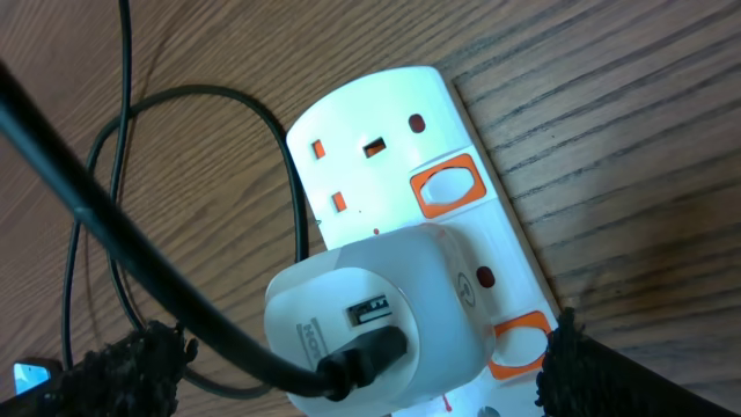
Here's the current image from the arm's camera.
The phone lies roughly 37.2 centimetres from the fingertips.
